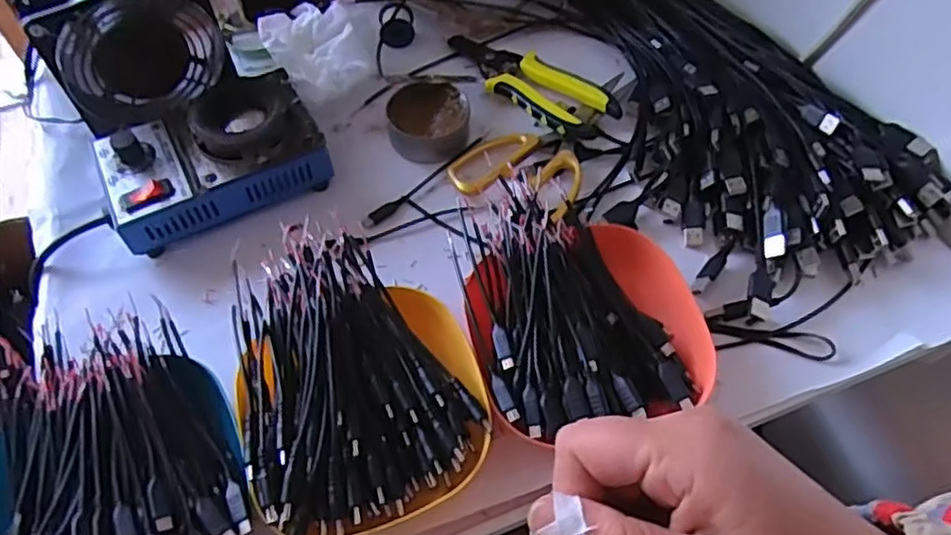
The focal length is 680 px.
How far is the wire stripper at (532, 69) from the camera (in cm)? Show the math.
Opposite edges: (453, 35), (619, 119)
Physical span ~ 15.3 cm
Span in the image = sqrt((619 - 453)**2 + (119 - 35)**2) = 186 px
Depth = focal length * physical span / span in the image = 680 * 15.3 / 186 = 55.9 cm
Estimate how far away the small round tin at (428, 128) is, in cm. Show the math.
Opposite edges: (387, 123), (470, 123)
Physical span ~ 6.4 cm
Span in the image = 470 - 387 = 83 px
Depth = focal length * physical span / span in the image = 680 * 6.4 / 83 = 52.4 cm
